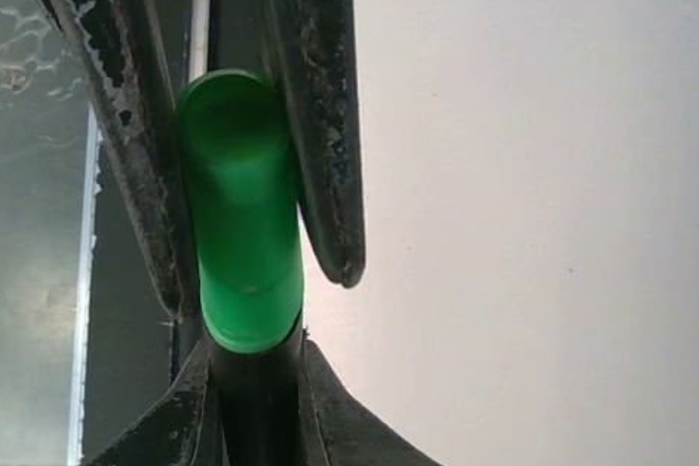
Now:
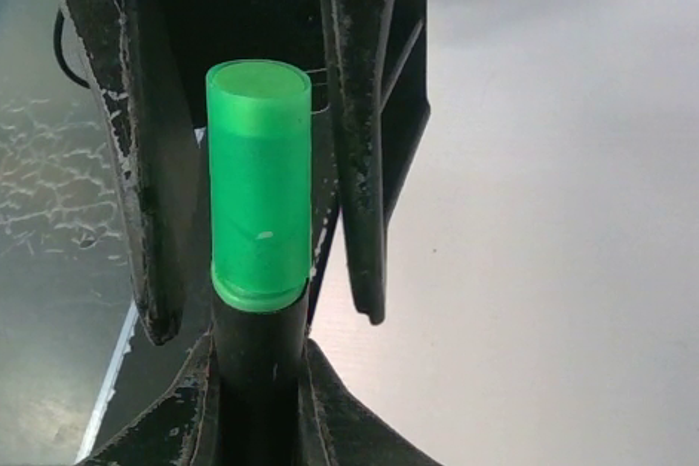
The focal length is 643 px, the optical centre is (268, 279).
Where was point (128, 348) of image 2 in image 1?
[97, 187]
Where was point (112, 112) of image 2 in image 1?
moved
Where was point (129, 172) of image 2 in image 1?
moved
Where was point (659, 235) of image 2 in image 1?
out of view
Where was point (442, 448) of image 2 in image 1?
[467, 205]
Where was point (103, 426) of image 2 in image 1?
[94, 278]
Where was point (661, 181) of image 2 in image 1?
out of view
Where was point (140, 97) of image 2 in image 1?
moved
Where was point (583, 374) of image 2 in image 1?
[613, 84]
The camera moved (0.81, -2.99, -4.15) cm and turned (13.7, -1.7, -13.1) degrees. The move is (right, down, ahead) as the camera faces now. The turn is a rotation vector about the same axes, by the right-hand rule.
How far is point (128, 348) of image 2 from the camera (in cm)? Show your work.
Same point in image 1: (97, 187)
Lens distortion: small
Without the rotation = (97, 187) rotated by (-13.7, 1.7, 13.1) degrees = (127, 307)
Shift in y = 307 - 348 = -41 px
Pixels from centre = 307 - 279 = 28 px
Depth = (focal length × move down - pixels from centre × move ahead) / shift = (643 × (-2.99) - 28 × (-4.15)) / (-41) = (-1922.57 - (-116.2)) / (-41) = -1806.37 / (-41) = 44.1 cm
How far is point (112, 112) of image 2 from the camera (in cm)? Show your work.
Same point in image 1: it moved, so can't triangulate
Depth by eye ≈ 11.6 cm
